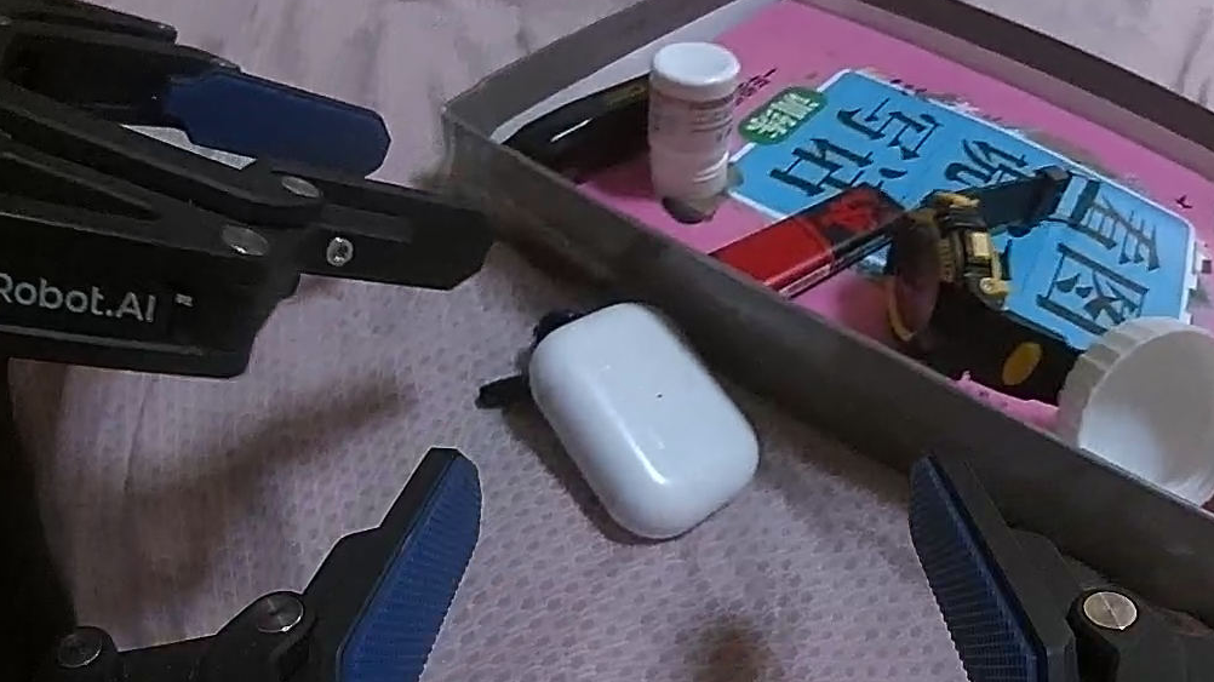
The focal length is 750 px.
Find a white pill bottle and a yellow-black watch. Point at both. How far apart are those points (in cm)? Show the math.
White pill bottle: at (693, 127), depth: about 22.2 cm
Yellow-black watch: at (957, 270), depth: about 17.0 cm
Offset in the image plane: about 7.6 cm
Depth offset = 22.2 - 17.0 = 5.2 cm
Total distance = sqrt(offset in the image plane^2 + depth offset^2) = sqrt(7.6^2 + 5.2^2) = 9.2 cm
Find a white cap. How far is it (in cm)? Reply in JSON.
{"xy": [1157, 403], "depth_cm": 14.5}
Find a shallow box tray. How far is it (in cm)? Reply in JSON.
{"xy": [836, 367], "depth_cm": 17.3}
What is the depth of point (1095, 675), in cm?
6.5
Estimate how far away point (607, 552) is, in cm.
16.4
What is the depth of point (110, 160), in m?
0.081
